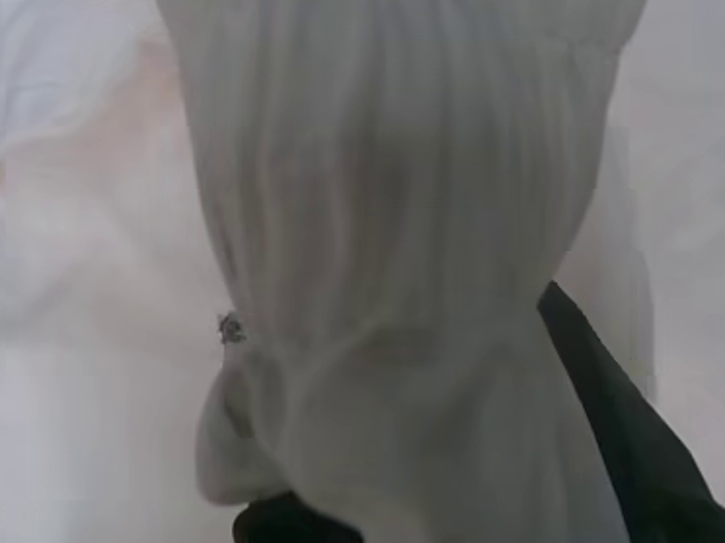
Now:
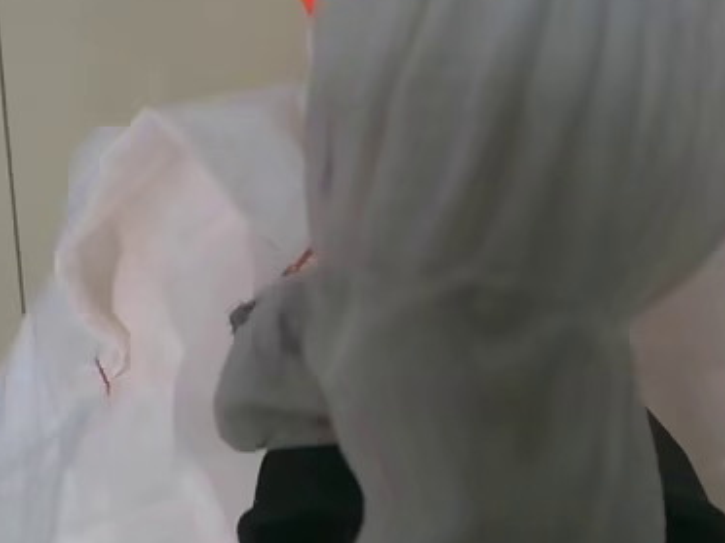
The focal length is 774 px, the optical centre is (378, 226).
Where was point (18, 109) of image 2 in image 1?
out of view
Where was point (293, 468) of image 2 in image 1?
on the gripper
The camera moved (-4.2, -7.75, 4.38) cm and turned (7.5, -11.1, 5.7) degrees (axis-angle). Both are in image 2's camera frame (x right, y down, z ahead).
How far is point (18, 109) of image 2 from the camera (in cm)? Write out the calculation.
In image 1: out of view, so can't triangulate
Estimated depth: about 29.2 cm
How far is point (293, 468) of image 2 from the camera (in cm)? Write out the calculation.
In image 1: it moves with the camera, so can't triangulate
Estimated depth: about 6.7 cm
